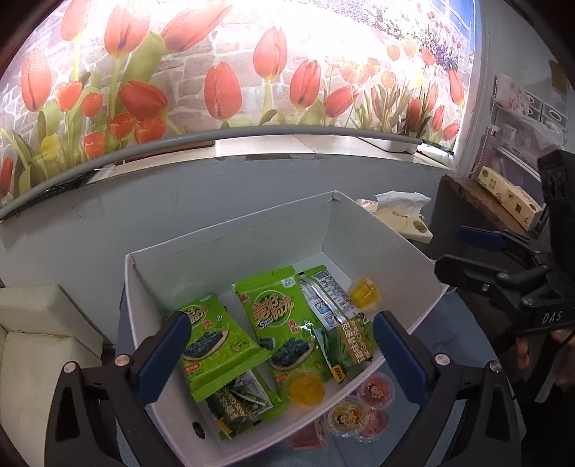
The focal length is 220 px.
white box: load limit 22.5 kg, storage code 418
(1) From where this photo was taken, how far away is the surface at (164, 144) in inches?
Solution: About 11.3 in.
(2) In terms of distance from the camera, by what margin does the surface at (165, 227) exceed the point at (110, 157) in inches?
Solution: About 6.4 in.
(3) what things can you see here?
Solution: there's a white box, green packets, small round containers, black grippers and a tulip-print backdrop.
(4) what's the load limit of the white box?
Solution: 22.5 kg
(5) Compute the depth of the surface at (354, 119) in camera coordinates. Use inches.
Solution: About 15.3 in.
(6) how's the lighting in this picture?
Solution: it's fairly bright overall, with the top of the tulip backdrop looking washed out.
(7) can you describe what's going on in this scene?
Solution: an open white box sits on a dark surface with several green packets and a couple of small yellowish round items inside, and a few more small things lie just outside it. black gripper fingers reach in from the bottom and another black robotic gripper is at the right. behind it all is a grey panel and a backdrop printed with red tulips.
(8) Determine the additional camera distance of the surface at (424, 222) over the surface at (196, 350). Use inches.
Solution: About 18.9 in.
